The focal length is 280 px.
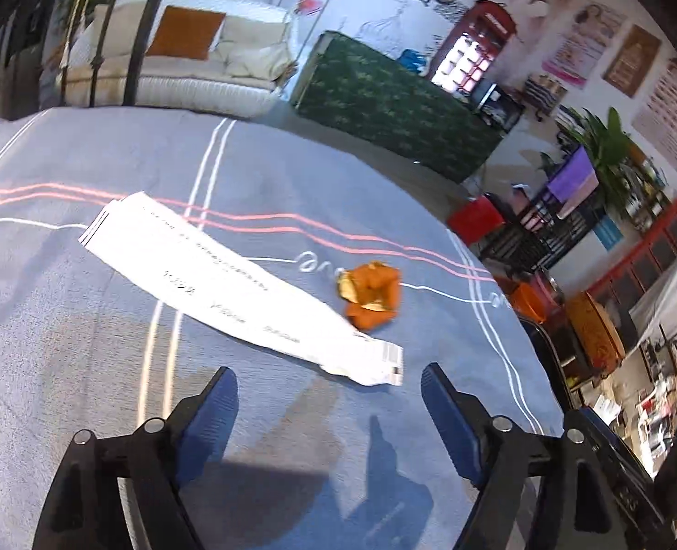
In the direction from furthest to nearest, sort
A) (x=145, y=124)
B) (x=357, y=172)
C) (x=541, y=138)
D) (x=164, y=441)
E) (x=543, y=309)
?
(x=541, y=138) > (x=543, y=309) > (x=357, y=172) > (x=145, y=124) > (x=164, y=441)

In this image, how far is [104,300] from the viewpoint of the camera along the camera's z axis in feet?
0.389

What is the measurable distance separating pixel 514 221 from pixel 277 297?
150.2cm

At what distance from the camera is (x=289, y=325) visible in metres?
0.168

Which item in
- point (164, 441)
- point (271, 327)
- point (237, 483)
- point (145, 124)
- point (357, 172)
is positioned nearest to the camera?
point (164, 441)

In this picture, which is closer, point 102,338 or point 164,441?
point 164,441

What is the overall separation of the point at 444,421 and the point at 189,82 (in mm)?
1260

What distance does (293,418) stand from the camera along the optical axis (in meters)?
0.133

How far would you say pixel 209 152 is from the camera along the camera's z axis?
0.807ft

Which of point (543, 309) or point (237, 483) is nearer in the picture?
point (237, 483)

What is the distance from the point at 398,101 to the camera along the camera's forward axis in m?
1.860

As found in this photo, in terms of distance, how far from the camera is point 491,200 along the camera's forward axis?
1.546 meters

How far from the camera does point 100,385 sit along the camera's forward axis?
3.64 inches

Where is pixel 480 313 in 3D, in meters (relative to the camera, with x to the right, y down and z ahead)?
(0.156, 0.040, 0.280)

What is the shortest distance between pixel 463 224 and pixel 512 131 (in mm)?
1600

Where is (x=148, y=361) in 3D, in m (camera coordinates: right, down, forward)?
(-0.096, 0.042, 0.114)

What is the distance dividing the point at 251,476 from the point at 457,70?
298.6 centimetres

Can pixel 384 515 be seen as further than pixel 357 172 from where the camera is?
No

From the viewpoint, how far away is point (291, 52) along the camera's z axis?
3.268 ft

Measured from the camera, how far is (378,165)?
5.950 feet

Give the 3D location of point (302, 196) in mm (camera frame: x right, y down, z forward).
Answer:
(-34, -75, 261)

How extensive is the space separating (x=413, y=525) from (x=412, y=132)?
2458 millimetres

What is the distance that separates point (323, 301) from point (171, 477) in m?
0.152
